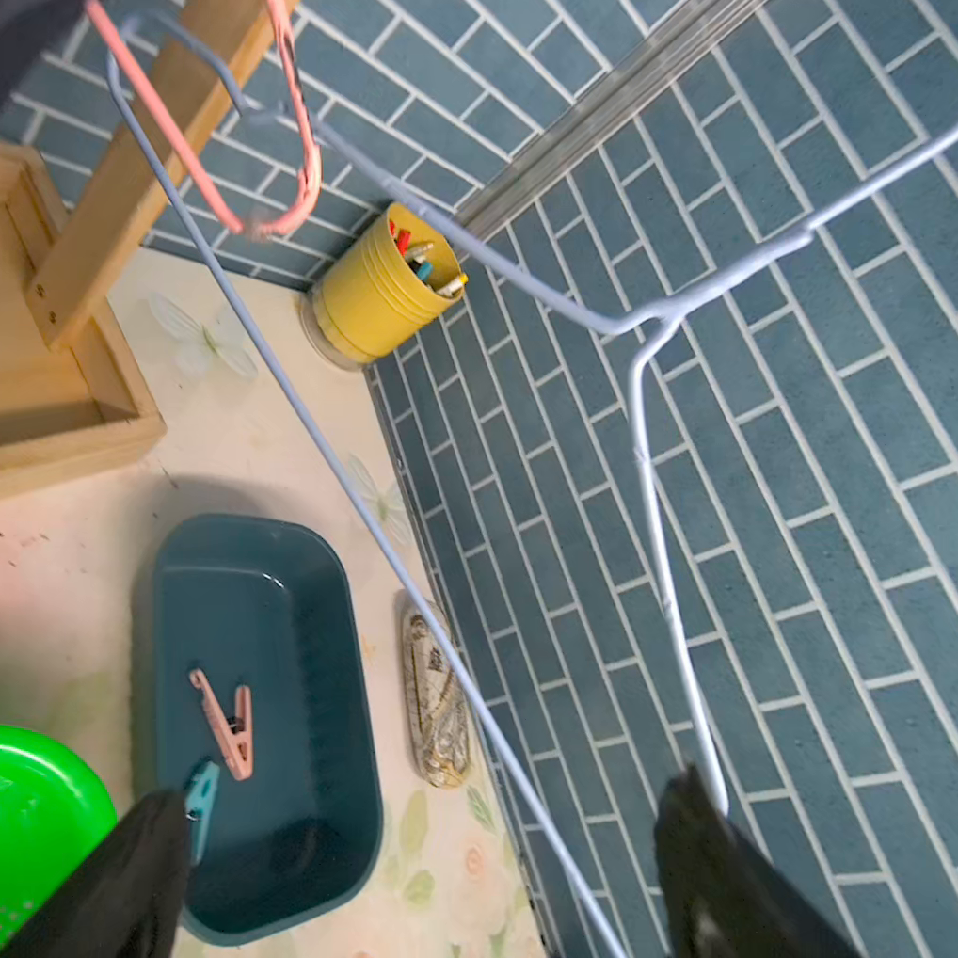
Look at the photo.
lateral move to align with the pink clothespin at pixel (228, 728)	left: 13.4 cm
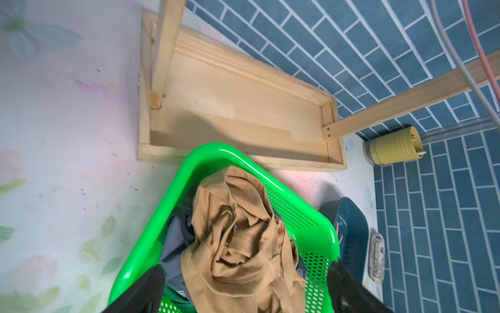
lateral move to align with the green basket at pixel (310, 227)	right: 14.8 cm
